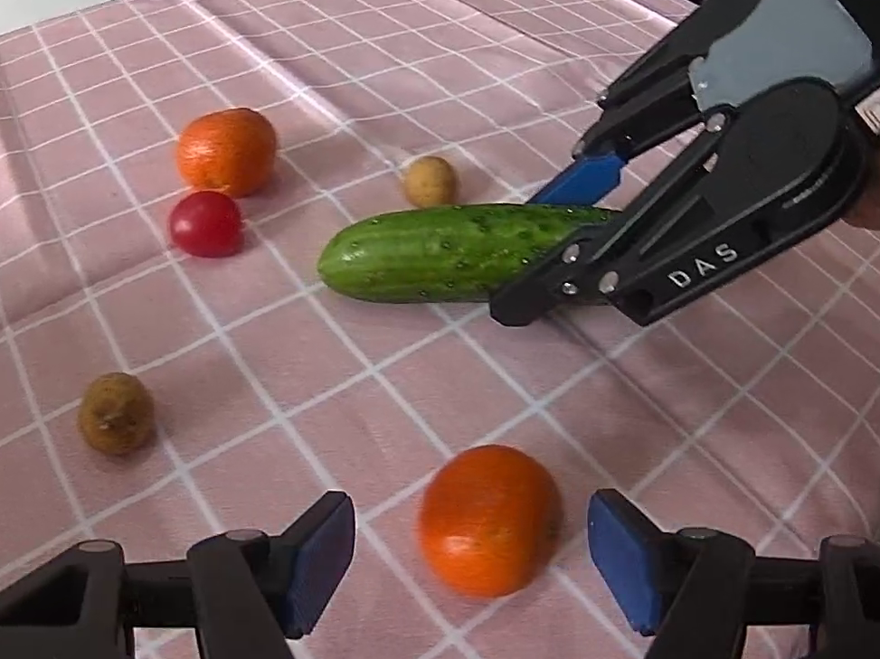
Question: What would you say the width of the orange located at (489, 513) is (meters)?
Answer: It measures about 0.038 meters.

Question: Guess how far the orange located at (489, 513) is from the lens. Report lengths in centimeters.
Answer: Depth: 17.4 centimeters.

